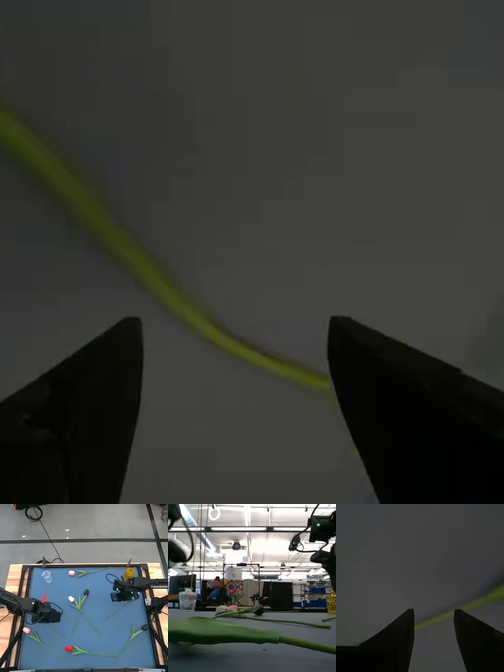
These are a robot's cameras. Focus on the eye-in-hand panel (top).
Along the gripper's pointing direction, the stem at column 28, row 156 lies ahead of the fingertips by 24mm.
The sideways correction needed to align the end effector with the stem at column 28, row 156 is 54mm to the left.
